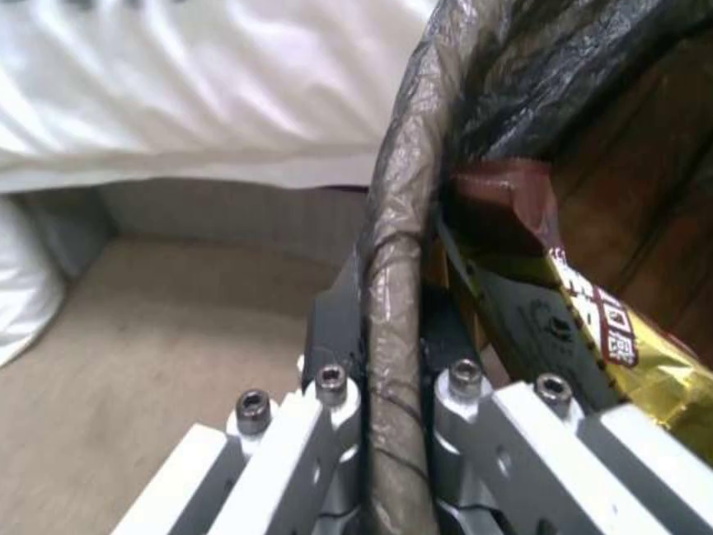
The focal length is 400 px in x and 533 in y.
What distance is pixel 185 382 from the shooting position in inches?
24.12

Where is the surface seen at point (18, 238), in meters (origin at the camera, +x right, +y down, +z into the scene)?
(-0.539, -0.035, 0.617)

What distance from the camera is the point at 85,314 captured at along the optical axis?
0.692 meters

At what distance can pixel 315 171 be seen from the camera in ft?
1.451

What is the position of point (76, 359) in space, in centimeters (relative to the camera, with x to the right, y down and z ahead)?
(-45.9, 11.2, 63.8)

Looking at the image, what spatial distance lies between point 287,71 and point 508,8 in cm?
27.7

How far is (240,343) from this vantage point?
0.652 metres

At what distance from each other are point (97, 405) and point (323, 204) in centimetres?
41.6

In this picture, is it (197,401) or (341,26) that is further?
(197,401)

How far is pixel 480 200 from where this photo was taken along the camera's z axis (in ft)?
0.462

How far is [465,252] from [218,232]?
67.6 cm

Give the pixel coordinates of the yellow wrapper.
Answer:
(647, 365)

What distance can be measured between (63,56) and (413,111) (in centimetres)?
48.0

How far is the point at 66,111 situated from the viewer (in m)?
0.471

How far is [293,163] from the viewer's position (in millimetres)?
444

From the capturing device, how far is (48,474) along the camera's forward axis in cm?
53.2

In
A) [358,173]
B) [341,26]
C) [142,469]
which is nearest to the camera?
[341,26]

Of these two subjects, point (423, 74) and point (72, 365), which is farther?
point (72, 365)
